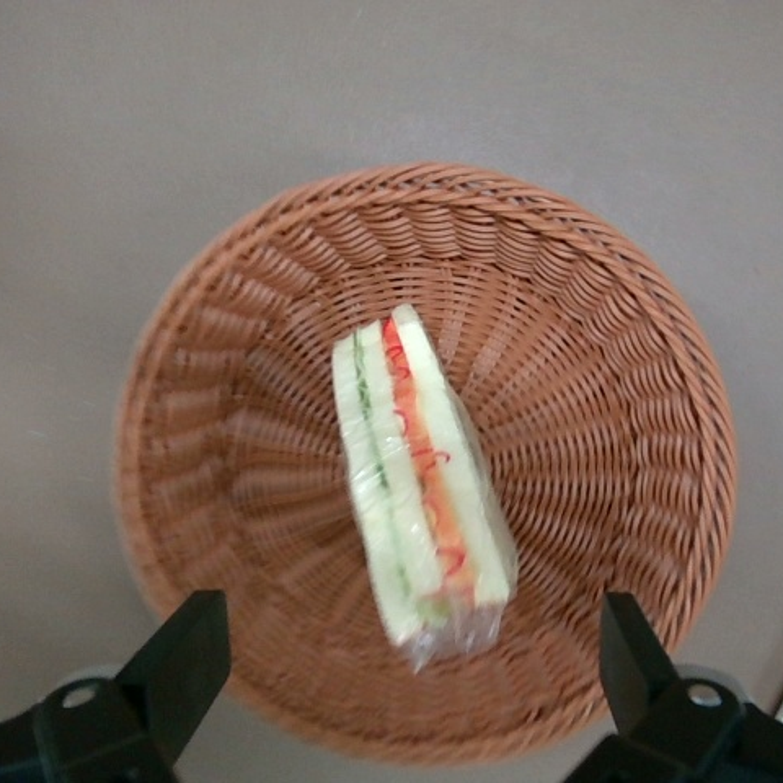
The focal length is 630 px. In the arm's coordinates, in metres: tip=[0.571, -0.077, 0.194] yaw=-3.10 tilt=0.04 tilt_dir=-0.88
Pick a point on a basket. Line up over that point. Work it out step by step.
Basket: at (579, 362)
Where the gripper would land: (438, 510)
Gap right in the image ~ 0.068 m
Gap up in the image ~ 0.048 m
Image right, in the arm's axes = (cos(yaw), sin(yaw)) = (cos(-3.10), sin(-3.10)) = (-0.999, -0.042)
Image up, in the arm's axes = (-sin(yaw), cos(yaw)) = (0.042, -0.999)
Move = gap right * image right + gap up * image up = 0.068 * (-0.999, -0.042) + 0.048 * (0.042, -0.999) = (-0.066, -0.051) m
New position = tip + move = (0.571, -0.077) + (-0.066, -0.051) = (0.505, -0.128) m
Length of the move = sqrt((-0.066)**2 + (-0.051)**2) = 0.083 m
Lined up already (within 0.02 m)? 0.083 >= 0.02, so no
